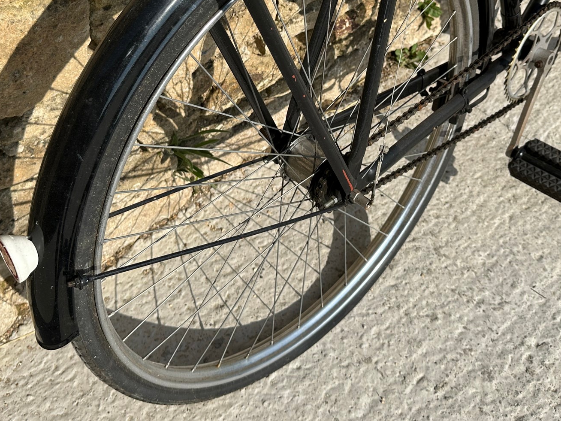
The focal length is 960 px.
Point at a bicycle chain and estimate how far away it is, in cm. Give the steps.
Pixel: (447, 87)
Endpoints: (364, 191), (560, 2)
Size in pixels = sqrt((560 - 364)^2 + (191 - 2)^2) = 272 px
True size: about 33.9 cm
Depth = focal length * true size / size in pixels = 960 * 33.9 / 272 = 119.6 cm
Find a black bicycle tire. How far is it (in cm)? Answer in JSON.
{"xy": [88, 305], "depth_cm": 95.3}
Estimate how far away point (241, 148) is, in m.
1.43
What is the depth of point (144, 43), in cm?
86.4
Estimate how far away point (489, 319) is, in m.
1.26
